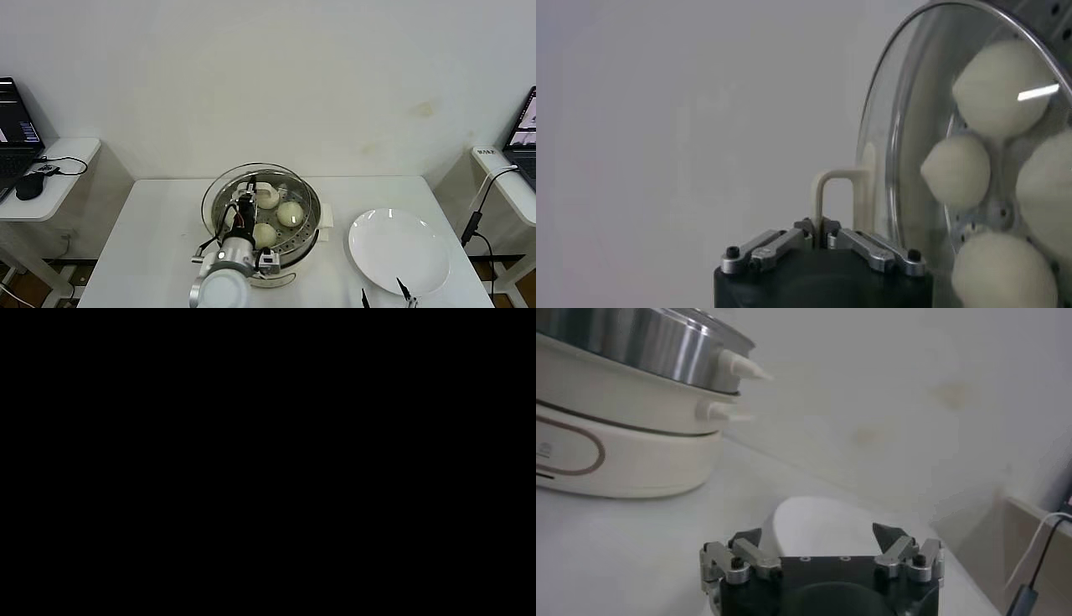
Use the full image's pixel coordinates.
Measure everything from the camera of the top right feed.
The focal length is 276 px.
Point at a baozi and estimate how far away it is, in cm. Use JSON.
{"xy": [958, 169], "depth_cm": 24.5}
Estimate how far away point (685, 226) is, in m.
0.534
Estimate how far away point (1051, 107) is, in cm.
20.6
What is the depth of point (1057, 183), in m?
0.139
